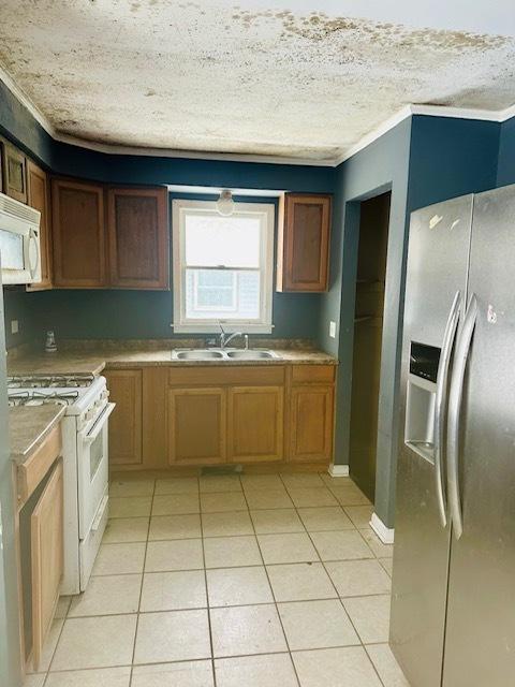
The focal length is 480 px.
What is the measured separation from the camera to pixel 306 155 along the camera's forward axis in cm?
355

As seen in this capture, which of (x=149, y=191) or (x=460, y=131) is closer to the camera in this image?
(x=460, y=131)

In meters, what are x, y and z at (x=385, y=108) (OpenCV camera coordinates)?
(0.69, -1.27, 2.57)

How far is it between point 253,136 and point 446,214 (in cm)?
199

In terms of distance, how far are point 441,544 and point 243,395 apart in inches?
86.1

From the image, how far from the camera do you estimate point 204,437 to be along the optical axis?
357 centimetres

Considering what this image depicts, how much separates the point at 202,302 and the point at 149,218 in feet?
2.81

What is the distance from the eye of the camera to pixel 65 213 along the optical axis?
3.37 m

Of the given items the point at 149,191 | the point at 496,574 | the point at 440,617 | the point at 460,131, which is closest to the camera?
the point at 496,574

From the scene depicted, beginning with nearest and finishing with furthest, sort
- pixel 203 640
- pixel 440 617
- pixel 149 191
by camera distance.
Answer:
pixel 440 617 → pixel 203 640 → pixel 149 191

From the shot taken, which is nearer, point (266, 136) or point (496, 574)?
point (496, 574)

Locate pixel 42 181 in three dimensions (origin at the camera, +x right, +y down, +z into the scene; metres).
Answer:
(-1.41, -1.06, 3.11)

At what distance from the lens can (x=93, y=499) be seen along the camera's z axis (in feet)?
8.07

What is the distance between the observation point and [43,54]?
2.00 metres

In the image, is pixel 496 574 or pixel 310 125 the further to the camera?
pixel 310 125

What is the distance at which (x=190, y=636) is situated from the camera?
2020 millimetres

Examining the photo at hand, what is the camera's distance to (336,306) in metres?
3.70

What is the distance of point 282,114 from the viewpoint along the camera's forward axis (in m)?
2.69

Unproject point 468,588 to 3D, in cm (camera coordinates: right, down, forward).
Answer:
(60, 70, 136)

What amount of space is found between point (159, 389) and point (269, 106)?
79.0 inches

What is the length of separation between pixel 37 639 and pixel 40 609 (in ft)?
0.33

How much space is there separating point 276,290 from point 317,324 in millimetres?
480

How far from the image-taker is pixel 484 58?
1.93m
